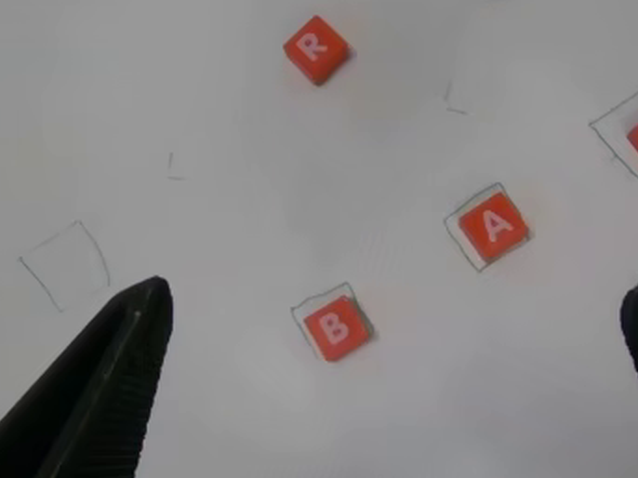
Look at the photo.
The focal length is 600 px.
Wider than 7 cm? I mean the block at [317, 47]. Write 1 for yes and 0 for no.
0
